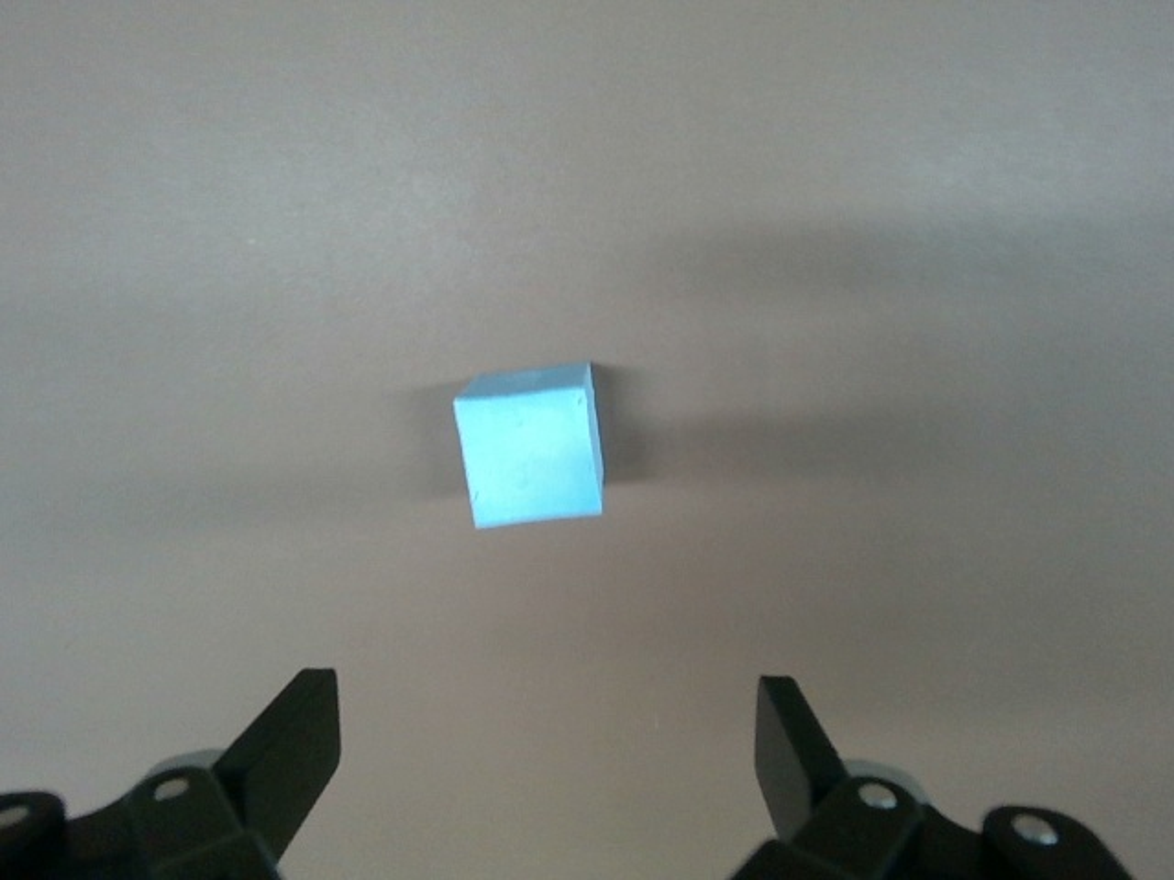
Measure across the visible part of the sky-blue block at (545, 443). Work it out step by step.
Real span ≈ 6.0 cm
Edge pixels: (463, 453), (598, 438)
Span in pixels = √((598 - 463)² + (453 - 438)²) = 136 px
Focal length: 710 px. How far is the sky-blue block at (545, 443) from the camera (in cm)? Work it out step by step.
Distance from the camera = focal length × real span / span in pixels = 710 × 6.0 / 136 = 31.3 cm
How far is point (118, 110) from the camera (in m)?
0.331
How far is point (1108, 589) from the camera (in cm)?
39.1
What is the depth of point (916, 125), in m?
0.327
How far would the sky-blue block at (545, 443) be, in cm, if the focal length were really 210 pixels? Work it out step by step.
Distance from the camera = focal length × real span / span in pixels = 210 × 6.0 / 136 = 9.3 cm
